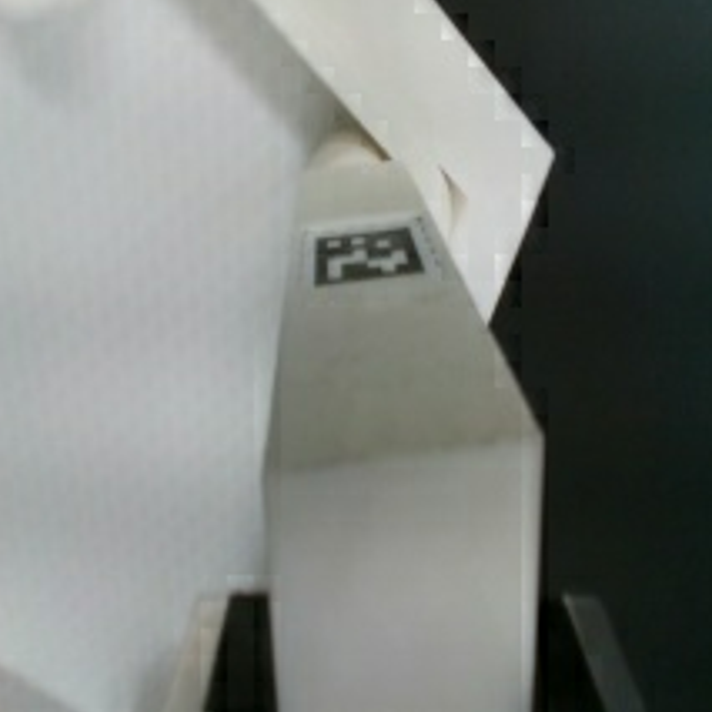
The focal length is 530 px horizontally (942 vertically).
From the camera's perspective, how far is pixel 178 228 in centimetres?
18.1

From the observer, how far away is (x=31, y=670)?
0.210 m

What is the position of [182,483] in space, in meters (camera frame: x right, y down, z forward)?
(-0.065, 0.027, 0.201)

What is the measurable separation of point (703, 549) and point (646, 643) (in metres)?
0.035

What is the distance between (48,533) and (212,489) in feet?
0.197

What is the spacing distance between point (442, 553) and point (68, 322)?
16.4cm

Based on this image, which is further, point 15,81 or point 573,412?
point 573,412

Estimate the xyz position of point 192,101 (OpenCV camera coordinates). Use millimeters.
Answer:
(-53, -46, 172)

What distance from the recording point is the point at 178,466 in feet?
0.653

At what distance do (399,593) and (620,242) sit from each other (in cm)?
17.3

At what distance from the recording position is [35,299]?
0.593 ft

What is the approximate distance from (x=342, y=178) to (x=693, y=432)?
16.9 centimetres

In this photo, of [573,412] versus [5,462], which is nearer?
[5,462]

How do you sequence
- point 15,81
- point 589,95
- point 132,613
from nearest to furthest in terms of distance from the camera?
point 15,81 → point 589,95 → point 132,613

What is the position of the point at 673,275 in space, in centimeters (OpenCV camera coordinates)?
(12.5, -1.8, 20.7)

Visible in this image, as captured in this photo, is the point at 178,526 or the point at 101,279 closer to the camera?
the point at 101,279

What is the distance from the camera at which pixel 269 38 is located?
17.1 centimetres

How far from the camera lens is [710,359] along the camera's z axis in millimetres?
217

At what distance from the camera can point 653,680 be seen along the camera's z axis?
0.251 metres

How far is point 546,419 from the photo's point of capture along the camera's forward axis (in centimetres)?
21.4

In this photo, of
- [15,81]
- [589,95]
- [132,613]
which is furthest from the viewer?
[132,613]

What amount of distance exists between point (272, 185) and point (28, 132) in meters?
0.076

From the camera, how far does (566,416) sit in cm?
21.5
